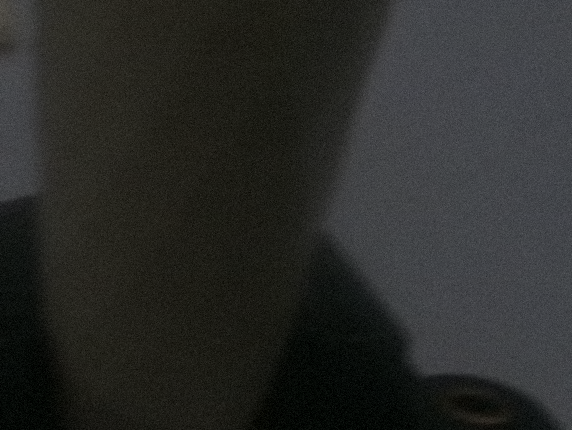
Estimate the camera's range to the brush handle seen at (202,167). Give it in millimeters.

I'd say 62 mm.

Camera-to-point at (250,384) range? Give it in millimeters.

Approximately 81 mm.

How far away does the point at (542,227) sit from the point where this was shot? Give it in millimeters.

327 mm or so.

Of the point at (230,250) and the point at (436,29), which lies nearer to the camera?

That would be the point at (230,250).

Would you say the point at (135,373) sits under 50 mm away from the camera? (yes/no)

No.

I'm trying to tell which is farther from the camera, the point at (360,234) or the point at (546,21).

The more distant is the point at (546,21).

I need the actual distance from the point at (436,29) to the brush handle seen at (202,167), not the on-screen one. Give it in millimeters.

It's about 355 mm.

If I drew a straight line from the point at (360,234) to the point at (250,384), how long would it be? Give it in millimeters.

Straight line: 230 mm.

